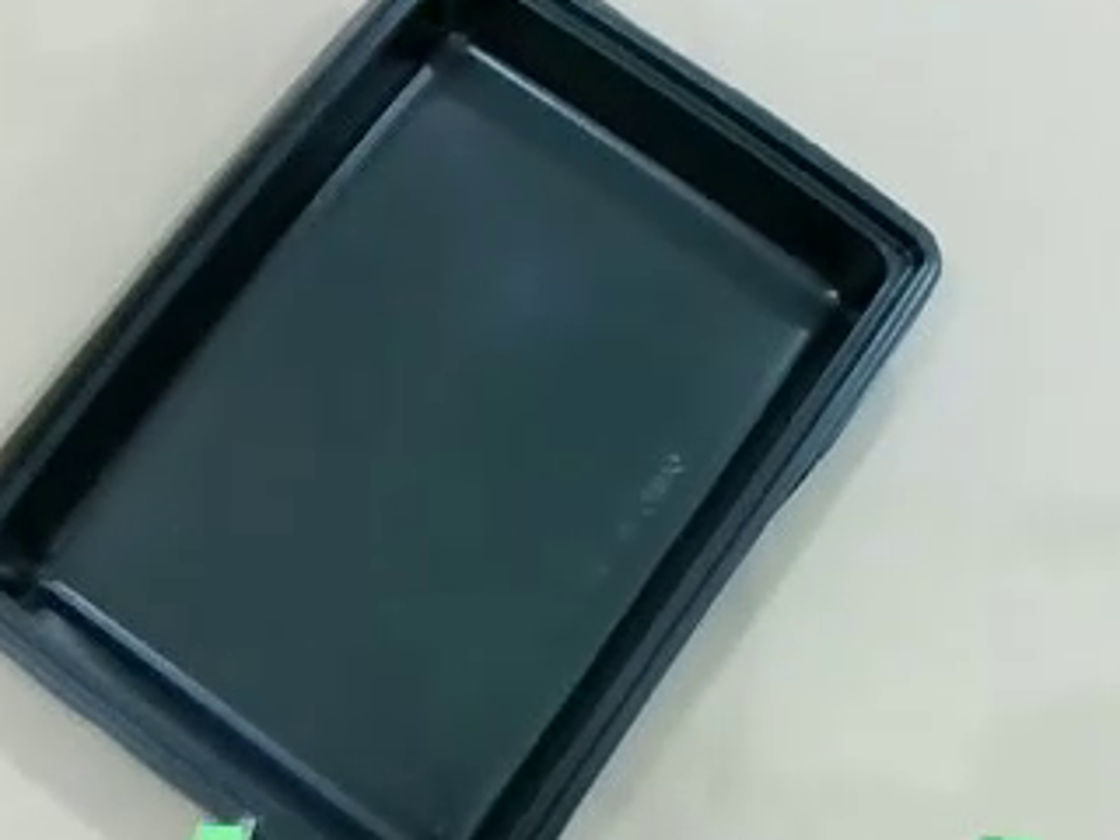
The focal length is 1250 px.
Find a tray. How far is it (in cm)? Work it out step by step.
Pixel: (372, 512)
Opposite edges: (173, 246), (700, 610)
Apparent size = √((700 - 173)² + (610 - 246)²) = 640 px
Physical size ≈ 13.3 cm
Distance = focal length · physical size / apparent size = 1250 · 13.3 / 640 = 26.0 cm
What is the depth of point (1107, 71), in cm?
31.7
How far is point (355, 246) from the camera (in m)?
0.28
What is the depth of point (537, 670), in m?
0.27
